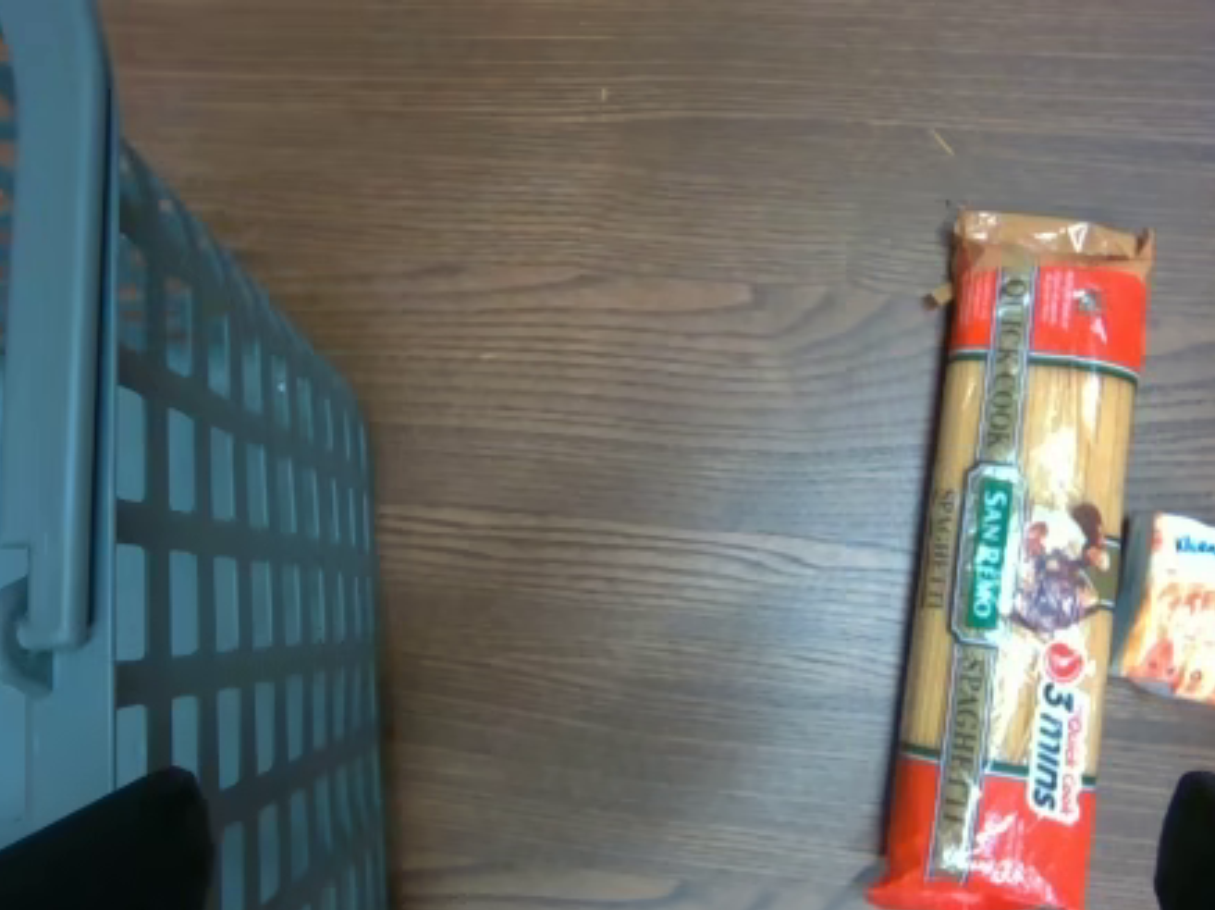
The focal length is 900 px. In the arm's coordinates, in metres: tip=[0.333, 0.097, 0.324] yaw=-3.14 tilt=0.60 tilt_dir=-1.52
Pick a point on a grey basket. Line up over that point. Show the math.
Grey basket: at (79, 600)
Spot straight below the gripper: (694, 673)
Offset right in the picture ≈ -0.111 m
Offset up in the picture ≈ 0.024 m
Picture right, in the arm's axes = (cos(yaw), sin(yaw)) = (cos(-3.14), sin(-3.14)) = (-1.000, -0.002)
Picture up, in the arm's axes = (-sin(yaw), cos(yaw)) = (0.002, -1.000)
Move = offset right × picture right + offset up × picture up = -0.111 × (-1.000, -0.002) + 0.024 × (0.002, -1.000) = (0.111, -0.024) m
New position = tip + move = (0.333, 0.097) + (0.111, -0.024) = (0.444, 0.073) m
Distance to move = √(0.111² + (-0.024)²) = 0.114 m
Lined up before the move (within 0.02 m)? 0.114 ≥ 0.02, so no
